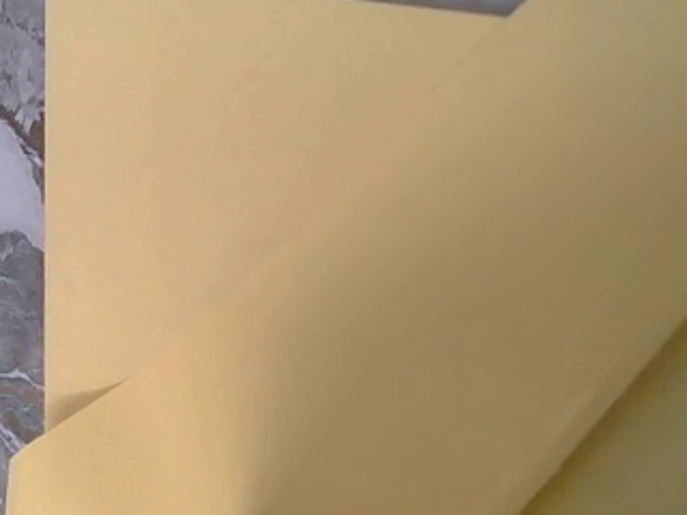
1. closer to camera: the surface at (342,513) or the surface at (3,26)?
The surface at (342,513)
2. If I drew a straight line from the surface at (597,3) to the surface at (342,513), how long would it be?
Approx. 5.2 centimetres
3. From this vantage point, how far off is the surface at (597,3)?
Approx. 6.2 centimetres
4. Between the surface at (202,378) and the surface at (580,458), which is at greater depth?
The surface at (202,378)
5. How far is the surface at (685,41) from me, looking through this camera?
Approx. 6.0 centimetres
